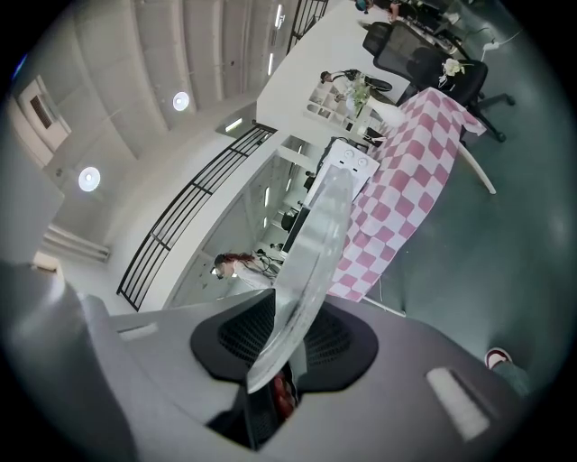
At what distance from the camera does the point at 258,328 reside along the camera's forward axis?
8.0cm

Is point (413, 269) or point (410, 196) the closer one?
point (410, 196)

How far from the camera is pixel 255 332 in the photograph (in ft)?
0.255

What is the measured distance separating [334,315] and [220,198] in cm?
283.0

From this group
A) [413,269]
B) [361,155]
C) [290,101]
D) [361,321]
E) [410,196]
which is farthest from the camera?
[290,101]

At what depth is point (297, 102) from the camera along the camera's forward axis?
2328 mm

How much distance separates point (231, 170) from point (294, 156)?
156.9 cm

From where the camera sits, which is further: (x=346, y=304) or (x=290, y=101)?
(x=290, y=101)

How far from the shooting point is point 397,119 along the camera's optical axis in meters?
0.545

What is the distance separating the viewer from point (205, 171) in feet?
8.070

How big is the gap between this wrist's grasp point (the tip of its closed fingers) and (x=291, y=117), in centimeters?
368.1

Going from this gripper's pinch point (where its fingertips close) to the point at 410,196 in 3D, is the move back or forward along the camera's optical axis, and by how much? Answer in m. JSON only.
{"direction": "forward", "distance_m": 0.365}

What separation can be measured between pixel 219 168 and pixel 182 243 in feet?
5.609

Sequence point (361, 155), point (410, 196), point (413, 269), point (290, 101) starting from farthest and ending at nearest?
point (290, 101) > point (413, 269) > point (361, 155) > point (410, 196)

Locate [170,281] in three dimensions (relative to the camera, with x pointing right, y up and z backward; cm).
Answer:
(-196.6, -88.8, -177.3)

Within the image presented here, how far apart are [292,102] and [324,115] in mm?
753

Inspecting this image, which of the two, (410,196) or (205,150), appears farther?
(205,150)

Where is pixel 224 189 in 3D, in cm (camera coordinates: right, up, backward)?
(-129.1, 75.9, -252.7)

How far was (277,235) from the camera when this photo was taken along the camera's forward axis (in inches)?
184.81

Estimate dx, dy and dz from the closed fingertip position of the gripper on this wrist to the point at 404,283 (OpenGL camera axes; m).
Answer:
(1.171, -0.510, -0.967)

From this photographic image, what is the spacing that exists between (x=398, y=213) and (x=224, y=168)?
3.154 m

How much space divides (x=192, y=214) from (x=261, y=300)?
284.5 cm

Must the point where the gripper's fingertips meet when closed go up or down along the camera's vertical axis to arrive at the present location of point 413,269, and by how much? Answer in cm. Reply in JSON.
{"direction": "down", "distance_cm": 34.4}

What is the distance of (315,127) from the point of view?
2671 millimetres

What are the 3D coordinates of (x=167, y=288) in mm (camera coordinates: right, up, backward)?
(-2021, -1005, -1713)

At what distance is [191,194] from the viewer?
2.290 m

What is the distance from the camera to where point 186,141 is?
7.563 feet
